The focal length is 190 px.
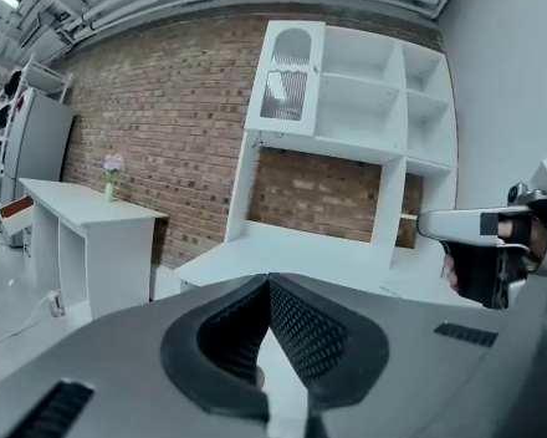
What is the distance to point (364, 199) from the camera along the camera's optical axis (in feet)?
3.342

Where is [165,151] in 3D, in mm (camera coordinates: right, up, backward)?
(-746, 450, -1123)

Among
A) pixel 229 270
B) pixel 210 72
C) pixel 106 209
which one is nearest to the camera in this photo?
pixel 229 270

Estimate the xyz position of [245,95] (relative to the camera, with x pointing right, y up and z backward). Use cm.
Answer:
(-17.4, 78.3, -102.4)

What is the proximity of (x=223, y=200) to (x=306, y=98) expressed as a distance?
2.418ft

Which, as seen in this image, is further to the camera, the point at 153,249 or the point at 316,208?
the point at 153,249

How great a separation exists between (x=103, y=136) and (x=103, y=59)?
105.6cm

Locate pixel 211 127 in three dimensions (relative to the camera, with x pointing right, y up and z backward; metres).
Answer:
(-0.396, 0.579, -1.071)

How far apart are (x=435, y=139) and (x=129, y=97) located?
2.200 meters

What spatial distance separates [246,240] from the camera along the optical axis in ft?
2.979

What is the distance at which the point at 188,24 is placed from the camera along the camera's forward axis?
99.6 centimetres

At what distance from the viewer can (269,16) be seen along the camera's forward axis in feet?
3.053

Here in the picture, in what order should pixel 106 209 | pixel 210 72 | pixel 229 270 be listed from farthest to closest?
1. pixel 210 72
2. pixel 106 209
3. pixel 229 270

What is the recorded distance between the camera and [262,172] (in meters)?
1.065

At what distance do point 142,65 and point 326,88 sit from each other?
1600 millimetres

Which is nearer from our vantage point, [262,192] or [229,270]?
[229,270]

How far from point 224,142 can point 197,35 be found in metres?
1.034

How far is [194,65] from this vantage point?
1.033 meters

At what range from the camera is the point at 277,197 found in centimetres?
107.2

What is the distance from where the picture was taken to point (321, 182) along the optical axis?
40.77 inches

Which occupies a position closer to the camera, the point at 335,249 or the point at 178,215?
the point at 335,249

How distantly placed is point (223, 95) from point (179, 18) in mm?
1121

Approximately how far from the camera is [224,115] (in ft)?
3.456
